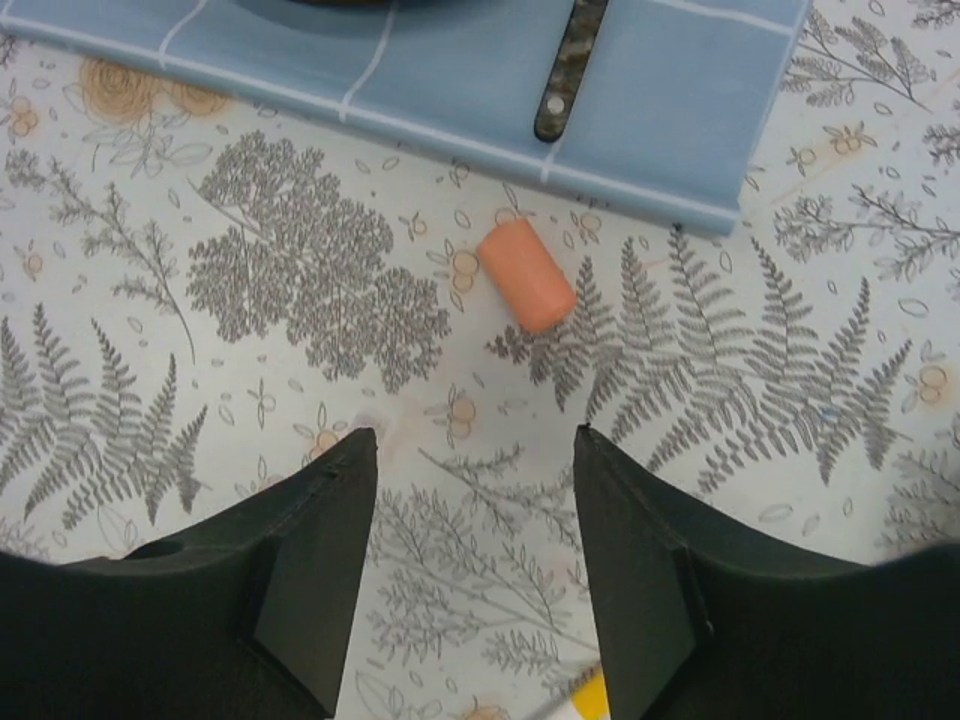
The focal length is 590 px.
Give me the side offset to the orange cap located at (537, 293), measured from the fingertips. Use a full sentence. The side offset from the fingertips to the orange cap located at (537, 293) works out to 2.2 centimeters to the right.
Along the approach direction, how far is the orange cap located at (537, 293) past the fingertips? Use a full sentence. Counting only the direction the gripper points, the orange cap located at (537, 293) is ahead of the jaw tips by 8.0 centimeters.
